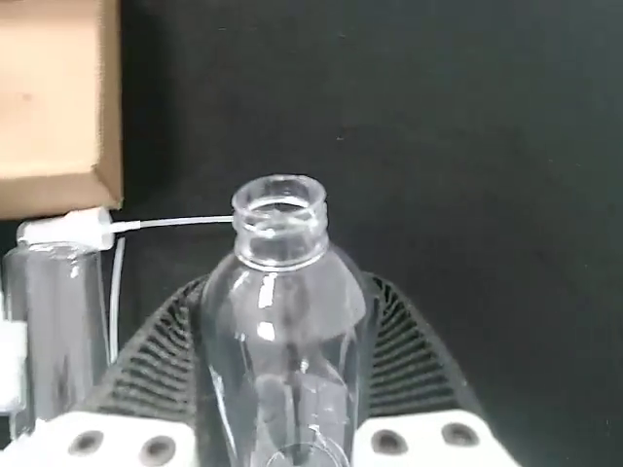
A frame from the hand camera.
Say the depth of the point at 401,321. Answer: About 10.7 centimeters.
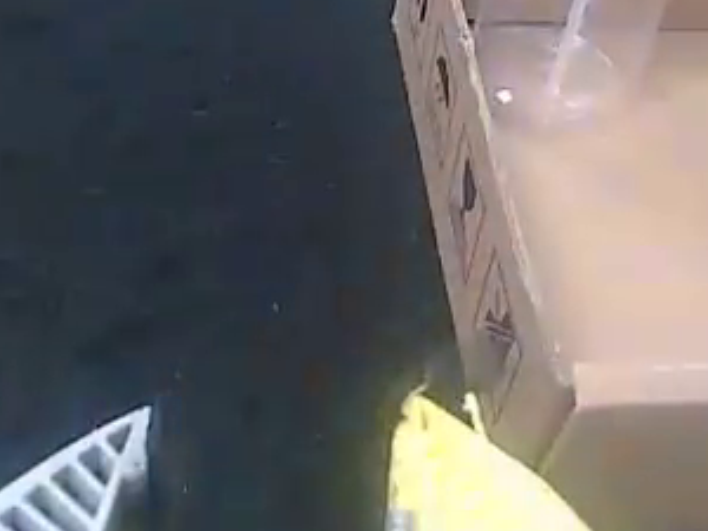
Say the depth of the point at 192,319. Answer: About 21.8 centimeters.
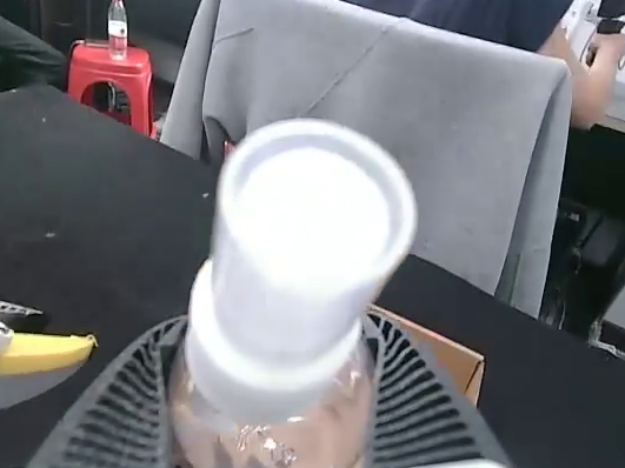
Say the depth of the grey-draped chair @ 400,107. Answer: About 62.2 centimeters.
